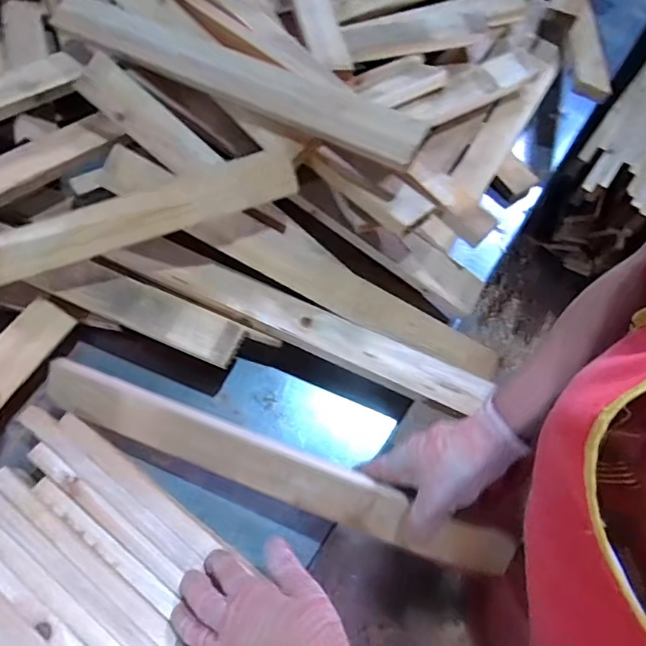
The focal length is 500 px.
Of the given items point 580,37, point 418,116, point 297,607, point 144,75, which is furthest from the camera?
point 580,37

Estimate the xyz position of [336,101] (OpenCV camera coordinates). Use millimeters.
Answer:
(14, -228, 519)

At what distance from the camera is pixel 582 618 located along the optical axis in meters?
0.248

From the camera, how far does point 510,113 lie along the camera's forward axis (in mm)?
775

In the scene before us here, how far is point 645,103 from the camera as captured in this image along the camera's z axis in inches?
42.25

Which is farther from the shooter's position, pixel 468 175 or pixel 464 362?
pixel 468 175

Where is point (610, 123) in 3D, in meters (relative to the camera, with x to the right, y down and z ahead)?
(0.596, -0.412, 1.042)

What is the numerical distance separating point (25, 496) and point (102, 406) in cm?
11.1

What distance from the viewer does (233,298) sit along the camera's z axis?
581mm

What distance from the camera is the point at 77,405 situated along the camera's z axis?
545 millimetres

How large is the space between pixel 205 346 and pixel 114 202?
182 millimetres

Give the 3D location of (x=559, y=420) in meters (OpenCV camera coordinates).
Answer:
(0.126, 0.052, 0.268)

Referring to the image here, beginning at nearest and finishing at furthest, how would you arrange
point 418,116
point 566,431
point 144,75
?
1. point 566,431
2. point 144,75
3. point 418,116

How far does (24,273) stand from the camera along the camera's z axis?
54.5 centimetres

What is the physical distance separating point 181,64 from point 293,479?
47.7 cm

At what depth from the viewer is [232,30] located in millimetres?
624

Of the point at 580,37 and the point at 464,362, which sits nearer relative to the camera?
the point at 464,362

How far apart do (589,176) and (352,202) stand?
704 millimetres

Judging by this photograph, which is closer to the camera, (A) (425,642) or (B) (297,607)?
(B) (297,607)

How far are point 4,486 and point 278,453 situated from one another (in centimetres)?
28.0

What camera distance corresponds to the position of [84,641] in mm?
457

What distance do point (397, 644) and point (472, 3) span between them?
4.310ft

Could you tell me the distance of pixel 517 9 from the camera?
795 millimetres
